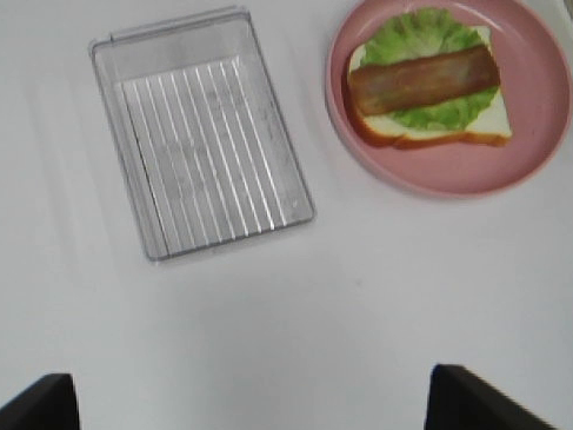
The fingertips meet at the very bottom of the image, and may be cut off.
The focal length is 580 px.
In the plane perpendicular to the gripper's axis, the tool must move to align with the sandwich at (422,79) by 5.9 inches to the right and 1.5 inches up.
